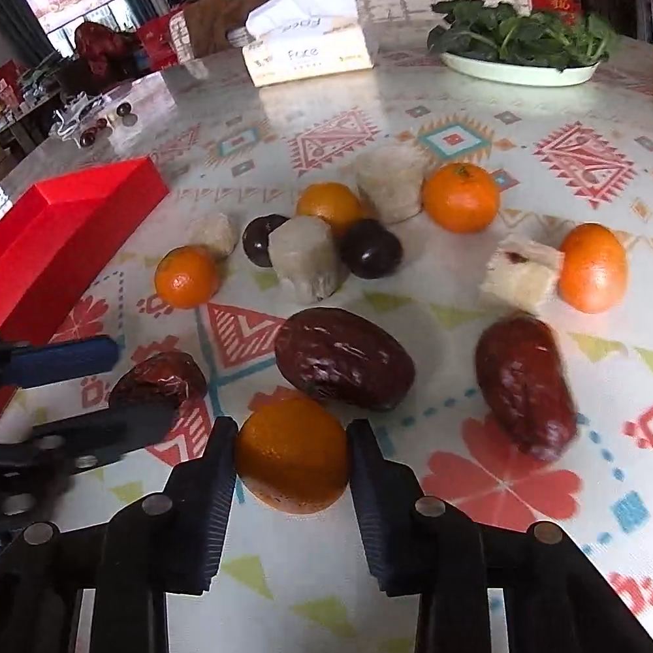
the tangerine located at (292, 452) width (centimetres)	3.6
the tangerine located at (292, 452) distance from viewpoint (centimetres)	10.4
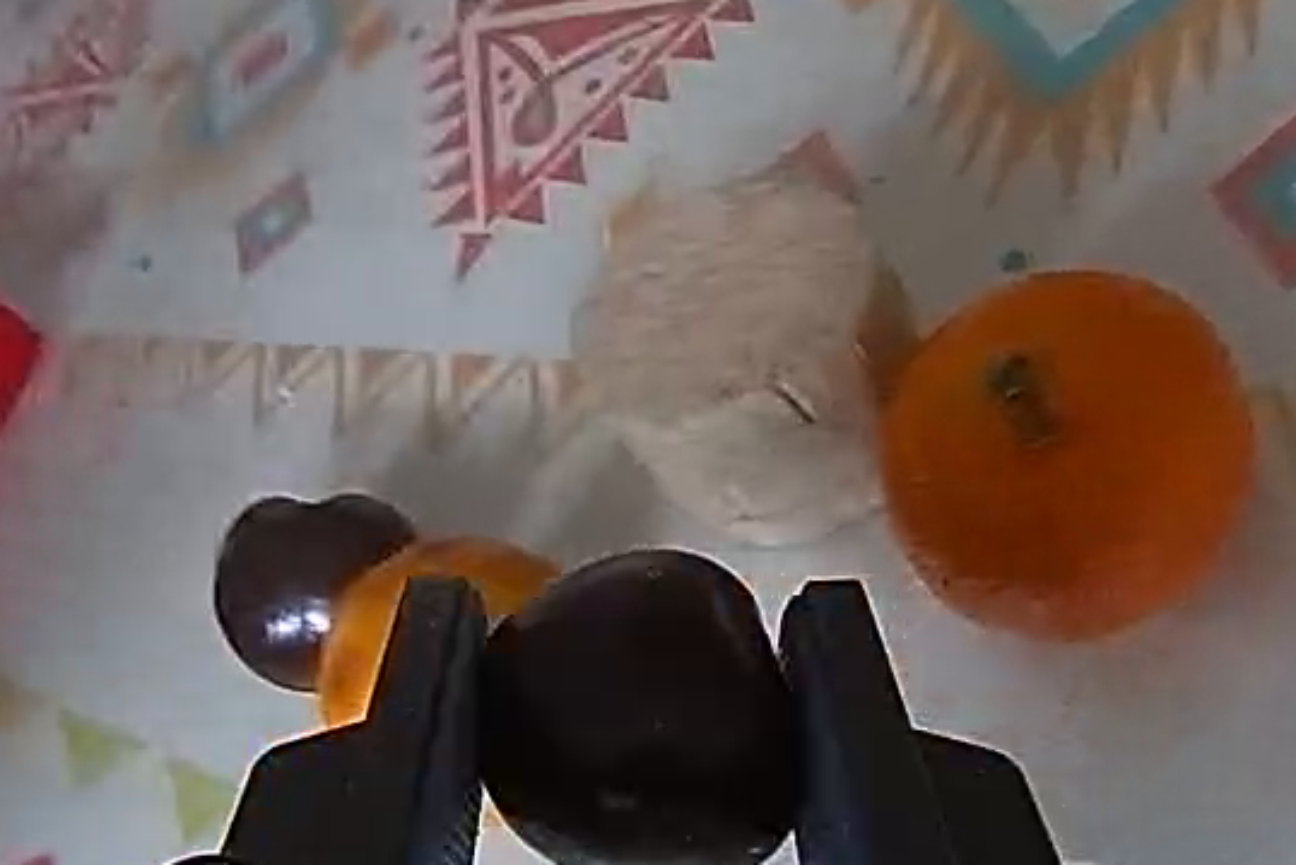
the whole orange located at (1068, 454) width (centimetres)	3.6
the whole orange located at (1068, 454) distance from viewpoint (centimetres)	12.5
